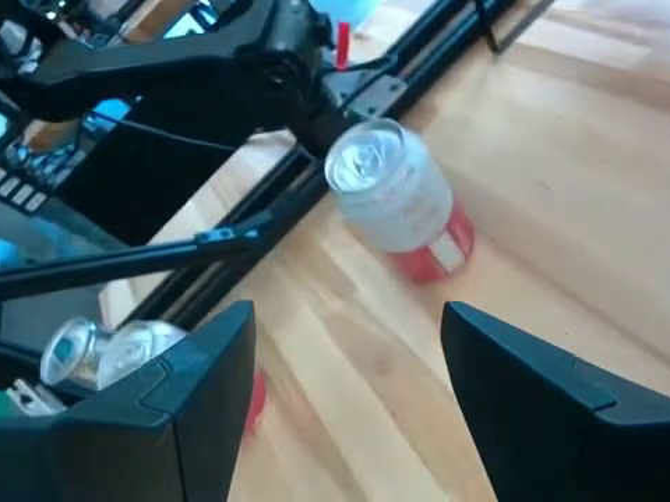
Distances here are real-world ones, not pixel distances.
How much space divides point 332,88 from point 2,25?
12.46 inches

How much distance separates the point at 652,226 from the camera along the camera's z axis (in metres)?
0.29

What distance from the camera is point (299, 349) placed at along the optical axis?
0.39 m

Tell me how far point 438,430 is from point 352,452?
0.213 feet

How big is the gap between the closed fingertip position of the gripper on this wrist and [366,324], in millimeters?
262

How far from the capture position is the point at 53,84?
1.383 ft

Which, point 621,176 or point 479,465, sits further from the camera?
point 621,176

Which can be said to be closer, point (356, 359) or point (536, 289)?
point (536, 289)

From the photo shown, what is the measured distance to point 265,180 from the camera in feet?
1.64

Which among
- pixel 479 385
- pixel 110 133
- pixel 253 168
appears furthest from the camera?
pixel 110 133

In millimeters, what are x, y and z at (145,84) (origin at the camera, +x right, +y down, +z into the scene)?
(-176, -155, 416)

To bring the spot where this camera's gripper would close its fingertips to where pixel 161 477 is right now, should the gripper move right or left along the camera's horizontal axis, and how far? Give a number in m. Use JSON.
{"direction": "left", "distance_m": 0.027}

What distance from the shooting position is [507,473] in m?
0.08

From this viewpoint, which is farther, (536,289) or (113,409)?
(536,289)

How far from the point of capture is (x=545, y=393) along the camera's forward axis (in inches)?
2.74

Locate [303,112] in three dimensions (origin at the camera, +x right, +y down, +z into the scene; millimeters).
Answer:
(-28, -122, 400)

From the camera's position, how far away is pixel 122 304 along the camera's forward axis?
56.6cm

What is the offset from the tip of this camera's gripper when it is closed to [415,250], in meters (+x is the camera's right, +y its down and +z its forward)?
(0.046, -0.019, 0.195)

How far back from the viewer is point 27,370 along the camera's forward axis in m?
0.40

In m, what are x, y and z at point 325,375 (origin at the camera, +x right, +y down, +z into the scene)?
(-0.008, 0.099, 0.363)

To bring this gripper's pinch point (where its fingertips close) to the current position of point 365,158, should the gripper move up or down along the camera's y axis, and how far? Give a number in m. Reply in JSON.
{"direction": "up", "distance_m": 0.074}

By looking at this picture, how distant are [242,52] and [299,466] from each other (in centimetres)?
32.2

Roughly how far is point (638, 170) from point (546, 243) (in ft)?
0.25

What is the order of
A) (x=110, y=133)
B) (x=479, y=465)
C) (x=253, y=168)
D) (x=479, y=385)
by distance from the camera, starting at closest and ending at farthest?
(x=479, y=385) → (x=479, y=465) → (x=253, y=168) → (x=110, y=133)

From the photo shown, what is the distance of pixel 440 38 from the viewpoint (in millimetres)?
478

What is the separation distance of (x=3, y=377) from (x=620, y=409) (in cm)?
48.0

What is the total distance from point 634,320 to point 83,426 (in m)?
0.31
